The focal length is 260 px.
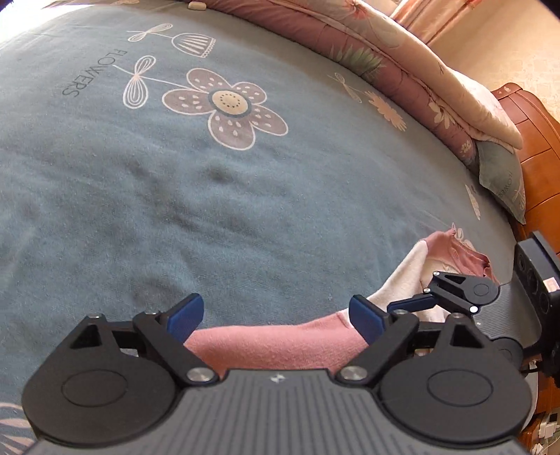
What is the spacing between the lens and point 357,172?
1.225 feet

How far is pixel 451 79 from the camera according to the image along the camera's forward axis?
1.946ft

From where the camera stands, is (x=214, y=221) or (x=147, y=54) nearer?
(x=214, y=221)

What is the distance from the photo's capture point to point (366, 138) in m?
0.44

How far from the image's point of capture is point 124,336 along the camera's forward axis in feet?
0.26

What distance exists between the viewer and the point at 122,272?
0.588 ft

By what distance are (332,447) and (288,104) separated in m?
0.42

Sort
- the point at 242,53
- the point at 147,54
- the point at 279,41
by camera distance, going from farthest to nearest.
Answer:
the point at 279,41 > the point at 242,53 > the point at 147,54

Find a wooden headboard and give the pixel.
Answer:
[539,147]

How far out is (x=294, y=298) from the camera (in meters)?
0.23

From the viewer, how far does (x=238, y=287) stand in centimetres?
21.6

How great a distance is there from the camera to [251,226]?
24.9 cm

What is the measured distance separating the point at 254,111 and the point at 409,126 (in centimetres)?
52.4

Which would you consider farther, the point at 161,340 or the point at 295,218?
the point at 295,218

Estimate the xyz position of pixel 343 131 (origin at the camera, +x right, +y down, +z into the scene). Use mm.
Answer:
(114, -180, 415)

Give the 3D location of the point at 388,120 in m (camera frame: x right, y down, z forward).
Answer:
(0.274, -0.285, 0.558)

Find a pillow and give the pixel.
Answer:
[504, 182]

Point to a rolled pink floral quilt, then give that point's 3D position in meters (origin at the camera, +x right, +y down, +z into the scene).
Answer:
(385,60), at (0.319, -0.522, 0.593)

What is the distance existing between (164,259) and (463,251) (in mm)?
536

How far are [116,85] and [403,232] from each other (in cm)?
45.6

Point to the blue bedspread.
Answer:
(210,210)
